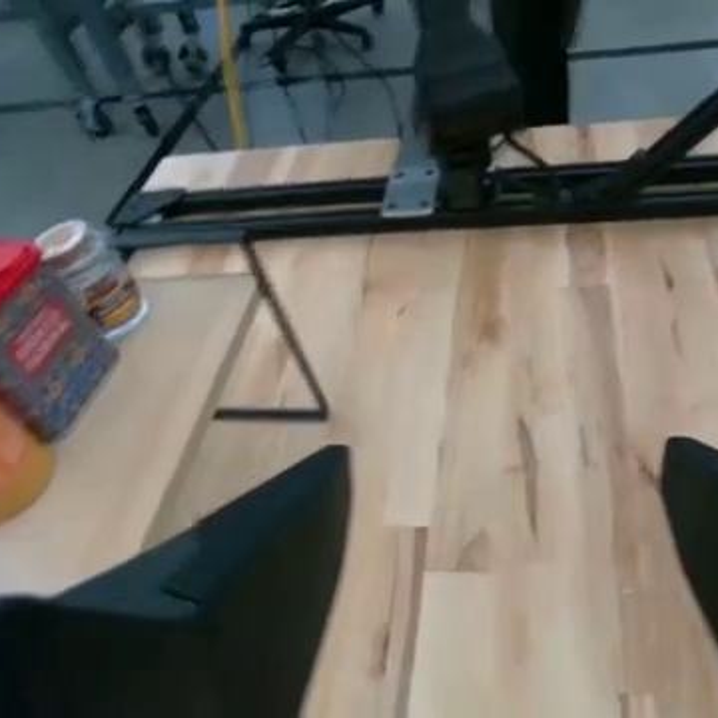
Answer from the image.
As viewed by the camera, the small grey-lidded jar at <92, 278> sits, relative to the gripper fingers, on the left.
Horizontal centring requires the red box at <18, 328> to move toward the right.
